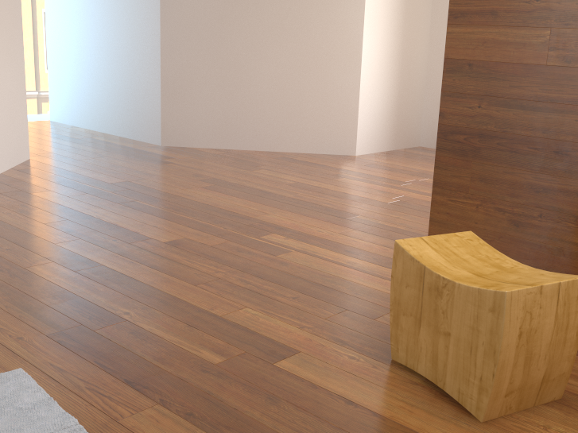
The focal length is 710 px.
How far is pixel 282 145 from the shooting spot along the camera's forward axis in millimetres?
6696

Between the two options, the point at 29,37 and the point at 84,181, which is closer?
the point at 84,181

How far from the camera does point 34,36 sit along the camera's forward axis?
52.7 ft

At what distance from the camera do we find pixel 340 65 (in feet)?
21.3

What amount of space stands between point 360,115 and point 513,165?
12.4 ft

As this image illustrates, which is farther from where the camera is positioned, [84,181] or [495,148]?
[84,181]

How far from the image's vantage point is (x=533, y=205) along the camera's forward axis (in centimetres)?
287

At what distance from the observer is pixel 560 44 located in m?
2.69

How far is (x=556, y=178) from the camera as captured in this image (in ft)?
9.14

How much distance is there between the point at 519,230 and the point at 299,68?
3.95m

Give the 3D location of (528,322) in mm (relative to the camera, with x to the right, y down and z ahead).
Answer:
(690, 307, 1997)

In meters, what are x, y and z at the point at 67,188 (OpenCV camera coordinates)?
(-1.49, -0.19, 4.86)

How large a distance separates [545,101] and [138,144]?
15.5 feet

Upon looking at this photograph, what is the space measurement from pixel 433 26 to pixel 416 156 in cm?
142

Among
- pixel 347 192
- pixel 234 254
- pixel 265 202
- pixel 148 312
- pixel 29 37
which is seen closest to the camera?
pixel 148 312

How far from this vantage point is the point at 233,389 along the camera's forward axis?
2.23 m

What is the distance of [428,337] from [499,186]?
981 mm

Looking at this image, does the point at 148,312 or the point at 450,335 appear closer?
the point at 450,335

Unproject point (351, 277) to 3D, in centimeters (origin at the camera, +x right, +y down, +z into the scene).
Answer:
(30, 29, 330)

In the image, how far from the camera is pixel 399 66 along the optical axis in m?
6.90

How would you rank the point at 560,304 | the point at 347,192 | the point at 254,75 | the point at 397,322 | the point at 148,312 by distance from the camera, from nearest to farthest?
the point at 560,304 → the point at 397,322 → the point at 148,312 → the point at 347,192 → the point at 254,75

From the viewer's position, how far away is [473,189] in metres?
3.05

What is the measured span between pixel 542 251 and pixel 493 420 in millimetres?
1018
